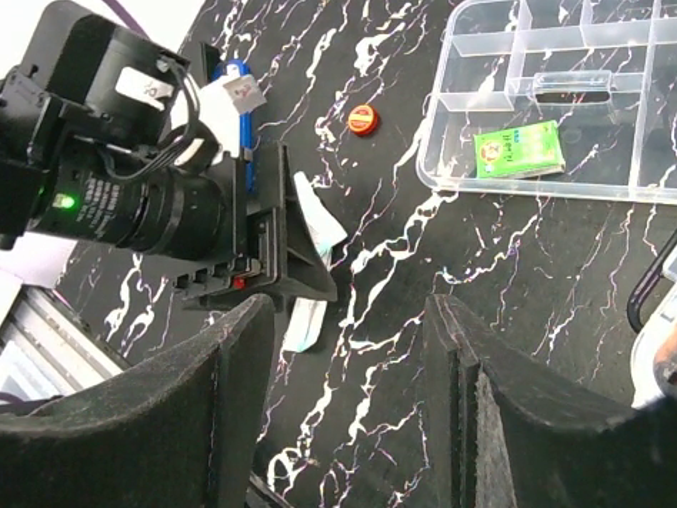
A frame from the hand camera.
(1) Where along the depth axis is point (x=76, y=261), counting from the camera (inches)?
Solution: Depth: 25.2 in.
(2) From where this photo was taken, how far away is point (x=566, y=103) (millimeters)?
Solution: Close to 384 mm.
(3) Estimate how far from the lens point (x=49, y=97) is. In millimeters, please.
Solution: It's roughly 267 mm from the lens.
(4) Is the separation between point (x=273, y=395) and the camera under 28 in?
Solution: Yep.
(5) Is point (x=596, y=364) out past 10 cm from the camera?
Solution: Yep.
